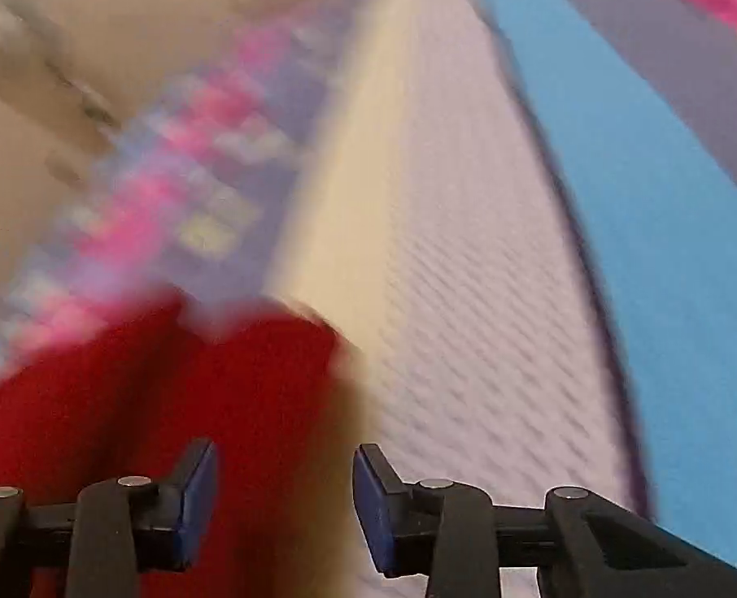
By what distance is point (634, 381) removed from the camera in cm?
23.8

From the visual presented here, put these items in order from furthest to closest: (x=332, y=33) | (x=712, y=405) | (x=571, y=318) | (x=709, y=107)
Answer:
(x=332, y=33)
(x=709, y=107)
(x=571, y=318)
(x=712, y=405)

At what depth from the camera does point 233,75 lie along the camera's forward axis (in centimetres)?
107.8

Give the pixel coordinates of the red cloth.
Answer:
(161, 418)

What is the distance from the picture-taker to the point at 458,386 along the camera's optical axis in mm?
283

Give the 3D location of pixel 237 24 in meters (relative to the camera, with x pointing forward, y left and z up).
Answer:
(1.819, 0.406, 0.900)

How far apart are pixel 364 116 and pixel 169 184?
0.935 feet

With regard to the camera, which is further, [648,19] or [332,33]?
[332,33]

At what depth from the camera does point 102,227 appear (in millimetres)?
739

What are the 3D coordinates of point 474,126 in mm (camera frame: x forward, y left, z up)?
(484, -89, 141)

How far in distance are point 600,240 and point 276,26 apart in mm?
1202

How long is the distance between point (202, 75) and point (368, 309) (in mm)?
1052

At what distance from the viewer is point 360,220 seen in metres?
0.444

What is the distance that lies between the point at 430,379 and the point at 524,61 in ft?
1.280

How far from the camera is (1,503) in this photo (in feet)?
0.255

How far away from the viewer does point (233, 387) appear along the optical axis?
0.253 metres

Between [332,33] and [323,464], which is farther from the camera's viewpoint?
[332,33]

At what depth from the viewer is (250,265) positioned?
1.543ft
